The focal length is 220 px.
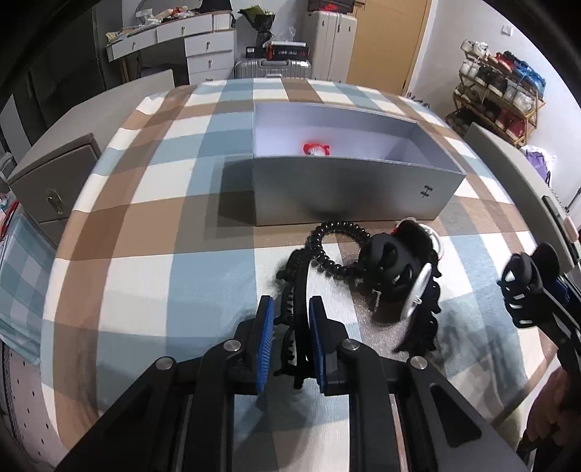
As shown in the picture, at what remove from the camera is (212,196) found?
7.41 inches

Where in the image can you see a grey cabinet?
(51, 181)

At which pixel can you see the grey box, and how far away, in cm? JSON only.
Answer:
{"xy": [349, 192], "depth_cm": 15.4}

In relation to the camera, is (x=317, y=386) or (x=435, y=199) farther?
(x=435, y=199)

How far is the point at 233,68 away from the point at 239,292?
1.67 meters

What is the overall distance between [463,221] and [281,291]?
0.22 meters

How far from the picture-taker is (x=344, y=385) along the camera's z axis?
66 millimetres

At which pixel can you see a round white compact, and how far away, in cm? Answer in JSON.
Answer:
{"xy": [418, 291], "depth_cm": 11.6}

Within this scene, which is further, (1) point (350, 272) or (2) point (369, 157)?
(2) point (369, 157)

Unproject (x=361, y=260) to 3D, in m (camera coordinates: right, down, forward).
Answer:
(0.045, 0.007, 0.136)

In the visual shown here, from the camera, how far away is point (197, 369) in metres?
0.07

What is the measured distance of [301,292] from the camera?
0.413ft

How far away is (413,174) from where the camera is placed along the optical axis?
142 millimetres

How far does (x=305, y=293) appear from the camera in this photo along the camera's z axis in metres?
0.13

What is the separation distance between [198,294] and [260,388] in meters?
0.09

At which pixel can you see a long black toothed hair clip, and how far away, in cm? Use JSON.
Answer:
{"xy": [299, 291], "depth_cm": 12.7}

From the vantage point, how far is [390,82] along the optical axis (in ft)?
5.48

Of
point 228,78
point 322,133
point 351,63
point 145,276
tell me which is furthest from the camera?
point 351,63

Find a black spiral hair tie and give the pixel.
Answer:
[334, 250]

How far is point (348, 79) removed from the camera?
168.0cm

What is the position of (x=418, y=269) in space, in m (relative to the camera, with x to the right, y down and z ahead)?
(0.081, 0.013, 0.126)

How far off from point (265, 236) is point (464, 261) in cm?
19.2
